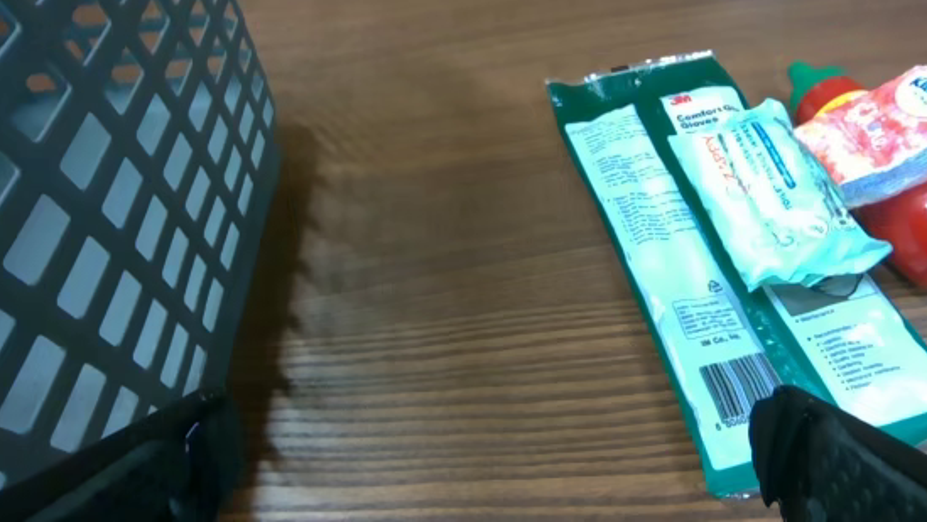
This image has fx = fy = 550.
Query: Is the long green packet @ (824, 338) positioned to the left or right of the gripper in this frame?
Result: right
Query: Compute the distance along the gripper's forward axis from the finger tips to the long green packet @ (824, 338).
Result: 15.6 cm
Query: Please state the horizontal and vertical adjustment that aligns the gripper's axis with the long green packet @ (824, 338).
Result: right 16.6 cm, down 10.7 cm
